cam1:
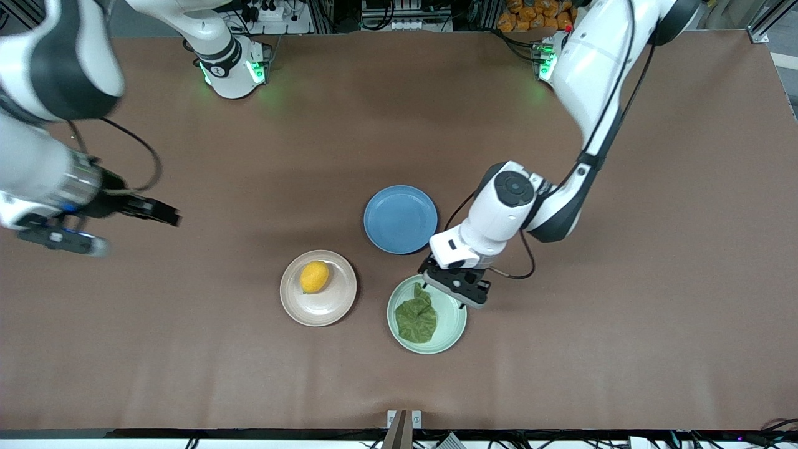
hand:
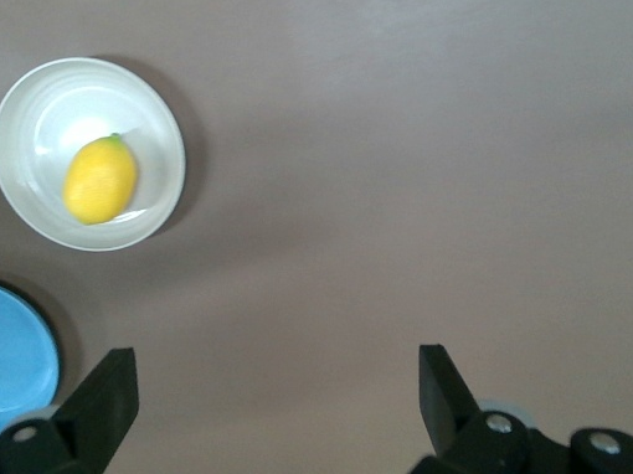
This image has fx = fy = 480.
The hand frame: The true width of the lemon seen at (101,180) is 8 centimeters.
